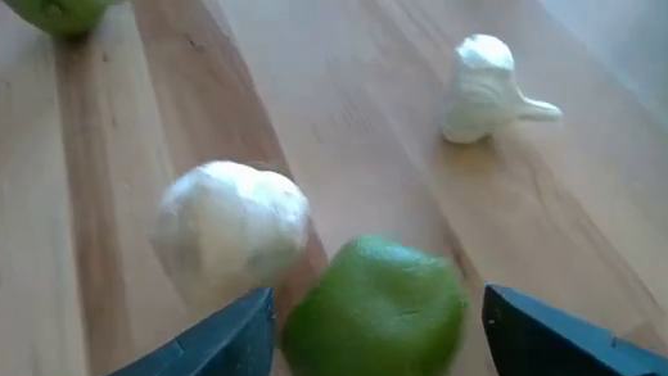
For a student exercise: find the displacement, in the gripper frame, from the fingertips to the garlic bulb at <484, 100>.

right: 3.5 cm, up: 4.8 cm, forward: 4.9 cm

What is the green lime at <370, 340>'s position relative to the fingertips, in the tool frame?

left: 0.5 cm, down: 0.2 cm, back: 1.4 cm

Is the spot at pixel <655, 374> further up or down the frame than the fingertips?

down

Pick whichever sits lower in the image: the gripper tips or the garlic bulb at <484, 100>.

the gripper tips

